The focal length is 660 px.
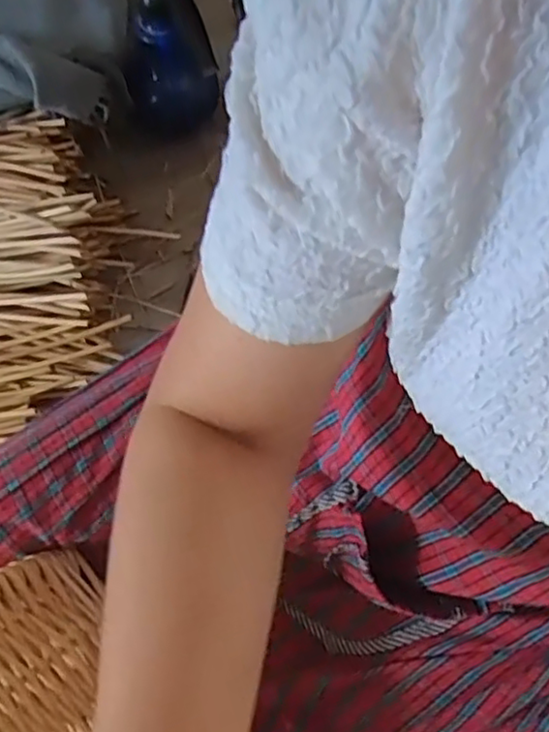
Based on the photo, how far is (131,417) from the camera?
1.680 feet

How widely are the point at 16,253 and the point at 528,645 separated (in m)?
0.713

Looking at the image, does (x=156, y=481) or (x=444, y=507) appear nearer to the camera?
(x=156, y=481)

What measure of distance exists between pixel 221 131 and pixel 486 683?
843 mm

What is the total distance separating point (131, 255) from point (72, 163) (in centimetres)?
14.4

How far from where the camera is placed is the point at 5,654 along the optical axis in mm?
419

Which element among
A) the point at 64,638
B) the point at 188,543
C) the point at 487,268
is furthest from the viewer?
the point at 64,638

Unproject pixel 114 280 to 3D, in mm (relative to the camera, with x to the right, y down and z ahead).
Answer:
(-224, -120, 932)

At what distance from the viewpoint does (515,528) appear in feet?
1.266

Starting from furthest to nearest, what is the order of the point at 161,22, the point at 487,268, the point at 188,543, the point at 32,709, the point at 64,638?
the point at 161,22 > the point at 64,638 > the point at 32,709 > the point at 188,543 > the point at 487,268

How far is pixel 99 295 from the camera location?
3.007 ft

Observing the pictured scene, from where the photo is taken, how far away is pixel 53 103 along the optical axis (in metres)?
0.842

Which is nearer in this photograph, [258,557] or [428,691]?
[258,557]

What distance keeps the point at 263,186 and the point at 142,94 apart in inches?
31.10

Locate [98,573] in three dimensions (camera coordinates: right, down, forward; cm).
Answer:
(-14.1, 16.6, 52.8)

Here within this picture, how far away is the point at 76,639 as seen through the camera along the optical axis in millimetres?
464

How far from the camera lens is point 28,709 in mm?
401

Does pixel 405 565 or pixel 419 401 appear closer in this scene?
pixel 419 401

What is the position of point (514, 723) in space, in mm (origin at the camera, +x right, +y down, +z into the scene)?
(158, 236, 437)

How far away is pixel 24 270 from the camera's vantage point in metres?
0.842

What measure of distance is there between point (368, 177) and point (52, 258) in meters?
0.695

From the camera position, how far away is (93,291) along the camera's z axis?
91.4cm
